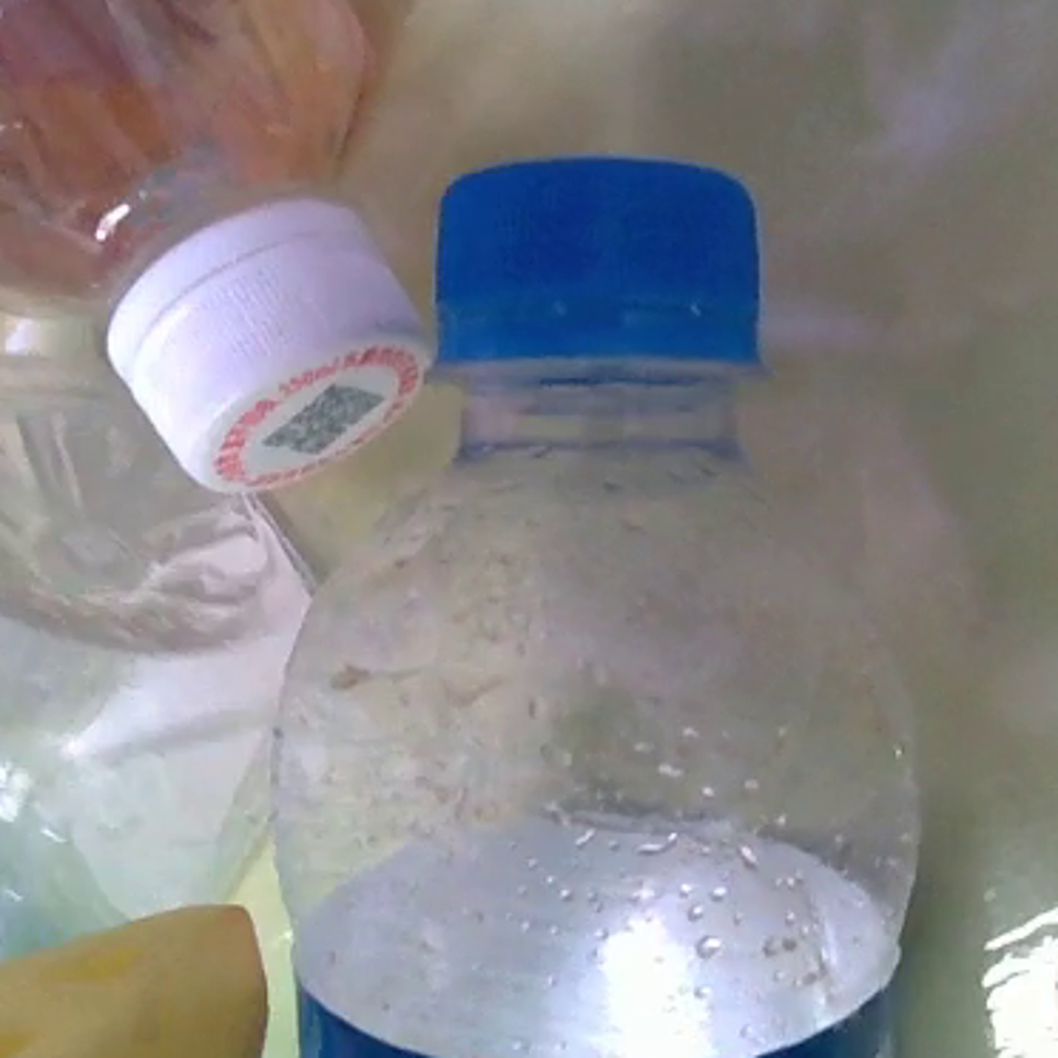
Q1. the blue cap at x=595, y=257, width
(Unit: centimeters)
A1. 1.7 centimeters

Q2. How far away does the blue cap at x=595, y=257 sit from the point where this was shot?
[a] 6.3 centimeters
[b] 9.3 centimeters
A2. b

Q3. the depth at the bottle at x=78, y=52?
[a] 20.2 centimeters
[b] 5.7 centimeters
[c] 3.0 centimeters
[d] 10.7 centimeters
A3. d

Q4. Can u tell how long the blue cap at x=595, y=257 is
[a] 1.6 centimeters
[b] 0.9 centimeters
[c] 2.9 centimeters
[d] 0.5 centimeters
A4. c

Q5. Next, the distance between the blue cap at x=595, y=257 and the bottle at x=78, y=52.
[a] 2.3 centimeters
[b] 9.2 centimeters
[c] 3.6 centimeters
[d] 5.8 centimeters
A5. d

